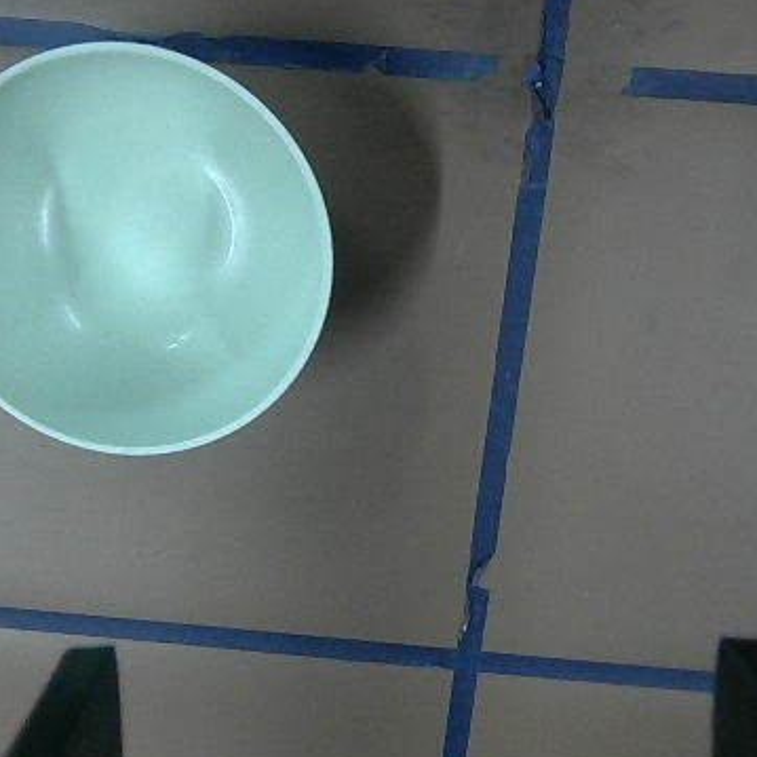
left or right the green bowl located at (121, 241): left
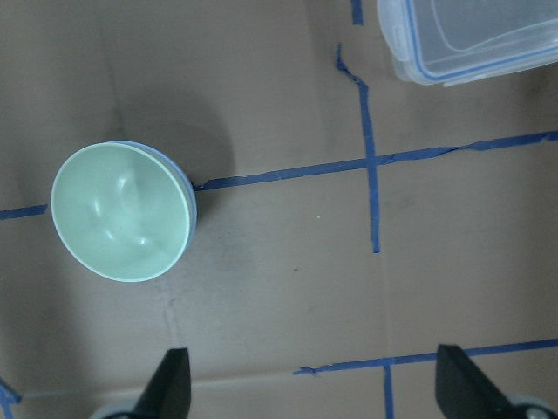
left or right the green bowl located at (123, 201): left
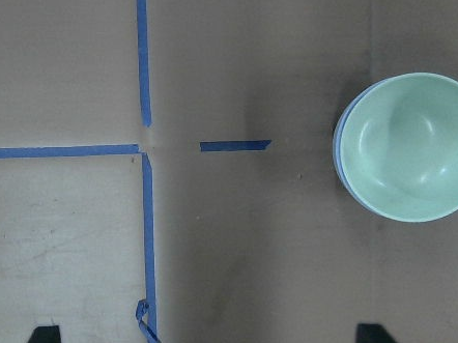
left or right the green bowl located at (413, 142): right
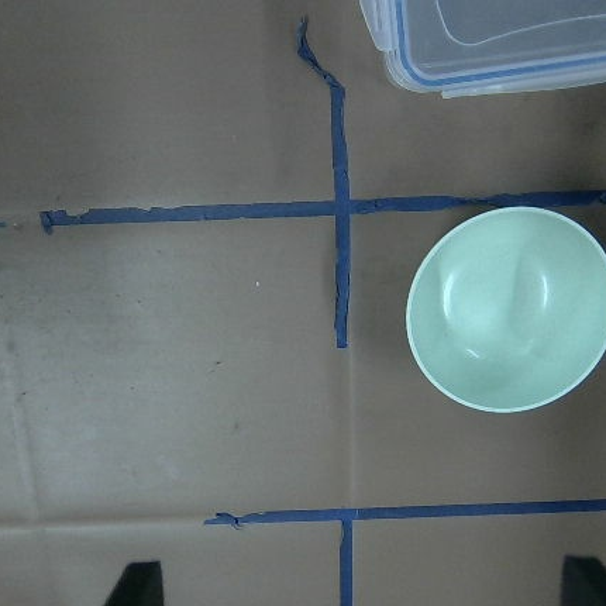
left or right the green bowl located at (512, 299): right
